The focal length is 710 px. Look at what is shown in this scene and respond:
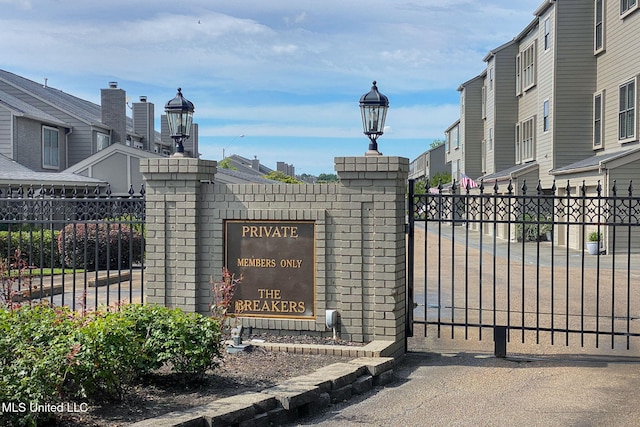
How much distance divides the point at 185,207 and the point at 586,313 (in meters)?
7.74

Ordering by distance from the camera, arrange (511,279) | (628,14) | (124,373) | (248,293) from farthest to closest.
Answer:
1. (628,14)
2. (511,279)
3. (248,293)
4. (124,373)

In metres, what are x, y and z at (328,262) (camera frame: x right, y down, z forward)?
(0.11, 0.63, 9.02)

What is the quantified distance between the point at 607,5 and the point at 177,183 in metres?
23.1

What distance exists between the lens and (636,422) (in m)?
6.54

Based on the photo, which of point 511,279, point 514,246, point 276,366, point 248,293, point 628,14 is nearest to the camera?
point 276,366

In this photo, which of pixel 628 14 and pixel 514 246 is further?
pixel 514 246

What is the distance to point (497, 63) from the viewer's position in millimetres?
39438

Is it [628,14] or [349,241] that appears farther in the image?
[628,14]

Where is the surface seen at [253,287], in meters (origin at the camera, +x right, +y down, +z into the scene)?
(-0.88, 0.97, 9.30)

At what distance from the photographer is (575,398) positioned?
729 centimetres

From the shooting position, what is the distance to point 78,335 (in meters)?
5.91

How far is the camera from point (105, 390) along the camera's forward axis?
241 inches

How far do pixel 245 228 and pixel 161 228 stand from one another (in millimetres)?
1126

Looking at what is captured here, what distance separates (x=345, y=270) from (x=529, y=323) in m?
4.36

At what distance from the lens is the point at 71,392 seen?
5.85 meters

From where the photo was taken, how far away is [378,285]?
348 inches

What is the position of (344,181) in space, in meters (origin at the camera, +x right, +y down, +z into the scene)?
(0.31, -0.41, 8.96)

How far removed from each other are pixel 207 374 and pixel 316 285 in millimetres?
2166

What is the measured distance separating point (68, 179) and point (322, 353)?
21.9 m

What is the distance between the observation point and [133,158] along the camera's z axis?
97.5 feet

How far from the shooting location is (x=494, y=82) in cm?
3966

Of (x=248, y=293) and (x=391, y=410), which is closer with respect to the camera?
(x=391, y=410)
